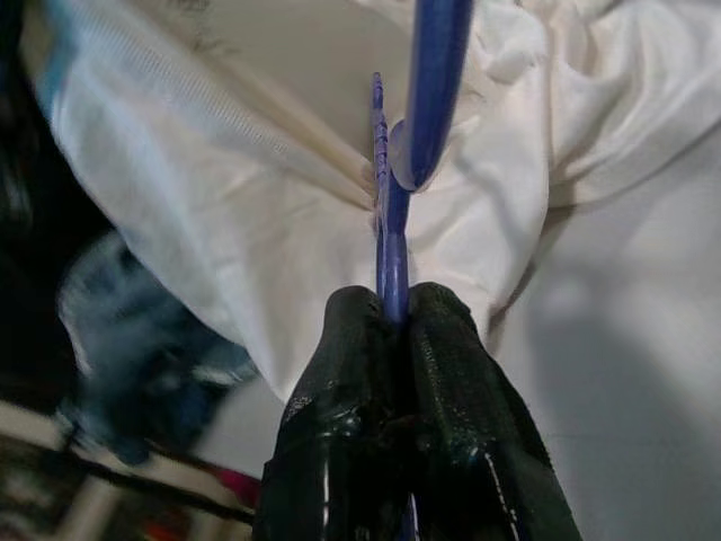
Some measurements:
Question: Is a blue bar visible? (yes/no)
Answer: yes

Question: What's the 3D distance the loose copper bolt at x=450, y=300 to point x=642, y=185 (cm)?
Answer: I don't see a loose copper bolt.

